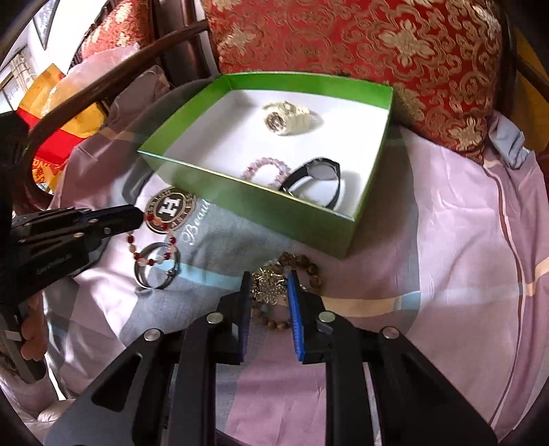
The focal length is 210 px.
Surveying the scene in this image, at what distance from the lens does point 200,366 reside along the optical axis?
5.1 centimetres

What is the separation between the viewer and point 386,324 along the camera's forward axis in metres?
0.134

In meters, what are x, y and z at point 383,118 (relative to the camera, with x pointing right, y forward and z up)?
(0.146, 0.224, 0.138)

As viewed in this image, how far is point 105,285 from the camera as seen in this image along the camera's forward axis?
209 mm

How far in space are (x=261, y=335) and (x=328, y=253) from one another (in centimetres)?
9.1

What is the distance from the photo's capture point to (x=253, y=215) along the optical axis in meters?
0.200

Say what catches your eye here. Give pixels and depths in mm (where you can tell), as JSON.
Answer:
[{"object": "metal bangle", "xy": [156, 270]}, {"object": "red-and-pink bead bracelet", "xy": [156, 236]}, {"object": "pink-and-grey sheet", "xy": [446, 240], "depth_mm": 147}, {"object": "gold filigree ornament", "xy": [269, 288]}]

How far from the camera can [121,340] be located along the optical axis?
6.64 inches

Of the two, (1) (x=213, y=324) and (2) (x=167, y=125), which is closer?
(1) (x=213, y=324)

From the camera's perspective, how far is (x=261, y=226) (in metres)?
0.213

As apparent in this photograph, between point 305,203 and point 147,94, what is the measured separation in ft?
1.100

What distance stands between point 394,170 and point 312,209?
14.3 cm

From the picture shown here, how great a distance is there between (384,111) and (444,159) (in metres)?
0.102

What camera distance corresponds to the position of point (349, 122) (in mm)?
259

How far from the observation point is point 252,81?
282 millimetres

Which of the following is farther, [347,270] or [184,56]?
[184,56]

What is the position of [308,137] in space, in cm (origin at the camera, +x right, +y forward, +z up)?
(4.9, 26.4, 11.6)

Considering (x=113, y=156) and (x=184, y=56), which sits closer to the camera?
(x=113, y=156)
